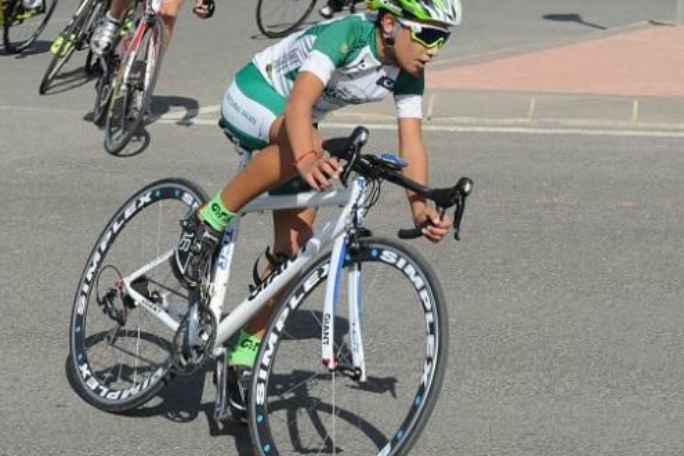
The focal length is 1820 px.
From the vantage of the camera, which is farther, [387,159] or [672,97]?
[672,97]

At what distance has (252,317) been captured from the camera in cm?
566

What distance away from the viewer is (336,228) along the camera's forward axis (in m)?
5.28

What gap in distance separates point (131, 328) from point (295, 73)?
1.13 m

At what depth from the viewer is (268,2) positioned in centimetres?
1778

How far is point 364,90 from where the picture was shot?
5.46m

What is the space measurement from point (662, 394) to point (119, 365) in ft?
6.31

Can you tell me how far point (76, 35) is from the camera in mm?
13060

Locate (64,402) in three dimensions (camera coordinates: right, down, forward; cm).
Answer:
(-96, 61, 632)

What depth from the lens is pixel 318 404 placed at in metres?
5.45

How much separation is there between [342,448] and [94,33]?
23.7ft

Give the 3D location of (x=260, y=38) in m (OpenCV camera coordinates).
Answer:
(-0.79, -1.85, 17.59)

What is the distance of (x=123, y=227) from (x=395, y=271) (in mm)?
1366

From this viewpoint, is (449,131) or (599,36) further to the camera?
(599,36)

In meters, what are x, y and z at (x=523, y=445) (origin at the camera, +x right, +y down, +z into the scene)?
(0.59, 0.70, 5.92)

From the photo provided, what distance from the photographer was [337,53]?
5275 millimetres

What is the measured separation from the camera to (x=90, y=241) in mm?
8812

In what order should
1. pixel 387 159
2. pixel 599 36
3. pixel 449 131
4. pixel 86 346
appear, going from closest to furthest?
pixel 387 159, pixel 86 346, pixel 449 131, pixel 599 36

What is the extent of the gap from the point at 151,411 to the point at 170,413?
8 centimetres

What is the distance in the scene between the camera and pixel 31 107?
43.0 ft

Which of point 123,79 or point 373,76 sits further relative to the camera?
point 123,79

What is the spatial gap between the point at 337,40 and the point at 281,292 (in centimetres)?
79

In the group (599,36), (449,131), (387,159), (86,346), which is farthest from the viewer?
(599,36)
